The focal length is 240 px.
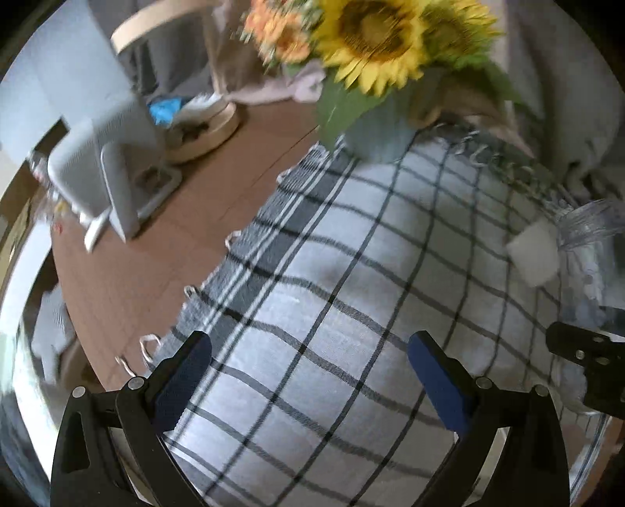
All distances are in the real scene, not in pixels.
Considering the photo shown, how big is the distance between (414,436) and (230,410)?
16.8cm

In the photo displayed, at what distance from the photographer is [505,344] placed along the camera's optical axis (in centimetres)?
18.1

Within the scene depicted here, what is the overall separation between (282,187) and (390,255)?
156 millimetres

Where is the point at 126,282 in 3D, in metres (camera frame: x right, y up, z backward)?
(-0.249, -0.025, -0.255)

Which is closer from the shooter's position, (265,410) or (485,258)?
(265,410)

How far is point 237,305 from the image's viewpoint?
0.225 metres

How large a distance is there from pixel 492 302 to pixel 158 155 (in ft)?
1.484

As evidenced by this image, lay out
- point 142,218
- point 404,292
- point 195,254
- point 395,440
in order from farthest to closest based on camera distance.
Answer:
point 142,218, point 195,254, point 404,292, point 395,440

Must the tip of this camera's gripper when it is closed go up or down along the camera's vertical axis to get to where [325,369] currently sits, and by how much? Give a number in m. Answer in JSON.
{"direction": "down", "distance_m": 0.056}

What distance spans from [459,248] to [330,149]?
178 mm

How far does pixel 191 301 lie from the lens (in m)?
0.232

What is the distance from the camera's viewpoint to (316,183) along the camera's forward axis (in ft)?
0.945

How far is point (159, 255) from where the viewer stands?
0.269 m

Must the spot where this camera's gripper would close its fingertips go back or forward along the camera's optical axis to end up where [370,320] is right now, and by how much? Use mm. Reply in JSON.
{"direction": "forward", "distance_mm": 79}

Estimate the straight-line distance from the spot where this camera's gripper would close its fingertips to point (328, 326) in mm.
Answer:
84

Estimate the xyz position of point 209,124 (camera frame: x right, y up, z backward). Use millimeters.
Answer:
(-177, 249, -344)

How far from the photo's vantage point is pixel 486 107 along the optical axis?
242 mm

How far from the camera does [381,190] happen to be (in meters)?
0.277

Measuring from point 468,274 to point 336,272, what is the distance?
0.147m

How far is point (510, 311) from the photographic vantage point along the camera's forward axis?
0.641 feet

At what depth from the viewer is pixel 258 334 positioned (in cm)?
21.2

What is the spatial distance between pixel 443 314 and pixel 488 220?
15.7 centimetres

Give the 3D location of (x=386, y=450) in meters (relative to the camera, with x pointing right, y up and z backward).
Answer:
(0.067, -0.162, -0.155)

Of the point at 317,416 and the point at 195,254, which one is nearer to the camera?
the point at 317,416

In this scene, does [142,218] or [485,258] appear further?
[142,218]

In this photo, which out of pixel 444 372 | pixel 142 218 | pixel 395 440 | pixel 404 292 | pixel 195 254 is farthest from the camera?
pixel 142 218

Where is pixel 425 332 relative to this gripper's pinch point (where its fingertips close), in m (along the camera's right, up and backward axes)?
(0.053, 0.004, 0.032)
